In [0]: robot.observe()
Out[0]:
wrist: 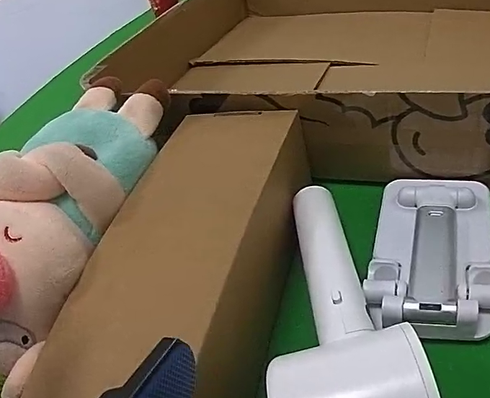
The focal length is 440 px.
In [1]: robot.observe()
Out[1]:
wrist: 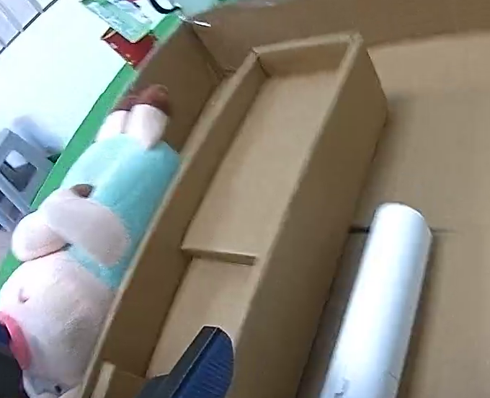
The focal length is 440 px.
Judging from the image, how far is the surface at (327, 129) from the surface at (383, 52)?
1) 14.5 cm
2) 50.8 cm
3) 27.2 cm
1)
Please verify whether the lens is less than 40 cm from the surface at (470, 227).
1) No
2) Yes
2)
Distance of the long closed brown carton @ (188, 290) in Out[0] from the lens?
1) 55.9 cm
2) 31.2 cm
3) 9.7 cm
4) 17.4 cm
4)
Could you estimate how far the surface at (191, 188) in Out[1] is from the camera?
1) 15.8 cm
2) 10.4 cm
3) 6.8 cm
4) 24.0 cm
4)
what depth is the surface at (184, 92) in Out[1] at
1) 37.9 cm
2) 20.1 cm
1)
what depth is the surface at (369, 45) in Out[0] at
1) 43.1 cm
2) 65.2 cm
1)
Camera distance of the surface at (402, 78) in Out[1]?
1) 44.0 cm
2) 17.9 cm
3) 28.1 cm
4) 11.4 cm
3)
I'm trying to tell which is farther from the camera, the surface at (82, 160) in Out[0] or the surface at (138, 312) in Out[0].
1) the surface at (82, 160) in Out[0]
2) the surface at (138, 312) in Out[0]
1)
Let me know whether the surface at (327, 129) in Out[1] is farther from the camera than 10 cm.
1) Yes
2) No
1)
